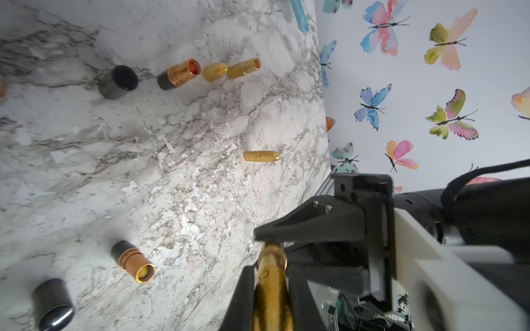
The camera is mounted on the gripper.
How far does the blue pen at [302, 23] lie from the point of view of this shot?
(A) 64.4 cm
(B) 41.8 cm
B

